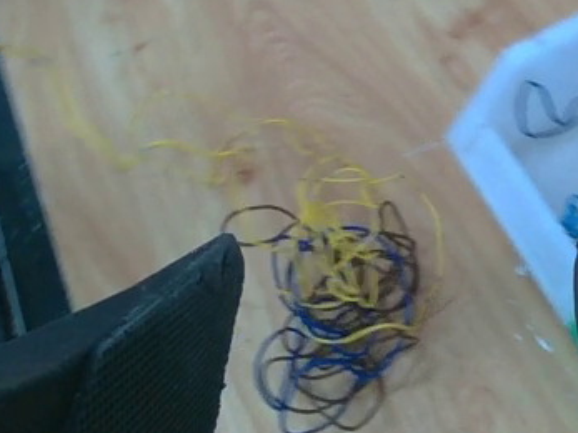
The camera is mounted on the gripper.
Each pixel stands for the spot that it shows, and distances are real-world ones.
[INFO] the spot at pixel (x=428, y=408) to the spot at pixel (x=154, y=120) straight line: 9.8 inches.
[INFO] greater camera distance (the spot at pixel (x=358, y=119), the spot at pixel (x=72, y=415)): The spot at pixel (x=358, y=119).
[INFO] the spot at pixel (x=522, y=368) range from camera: 13.6 inches.
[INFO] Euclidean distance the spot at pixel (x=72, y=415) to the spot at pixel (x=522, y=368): 11.7 inches.
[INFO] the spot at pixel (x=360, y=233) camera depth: 15.8 inches.
